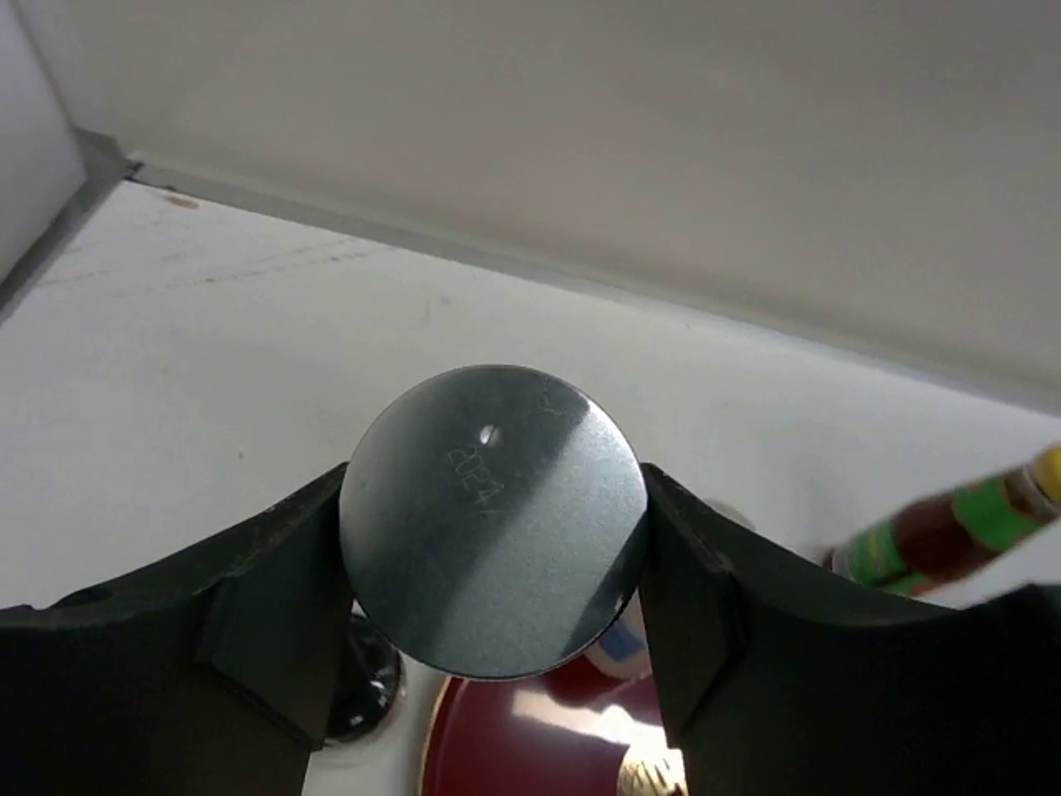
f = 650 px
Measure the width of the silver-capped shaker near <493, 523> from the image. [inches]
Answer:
2.3
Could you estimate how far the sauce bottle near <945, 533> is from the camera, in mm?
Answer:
366
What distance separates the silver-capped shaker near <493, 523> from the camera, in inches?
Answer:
4.8
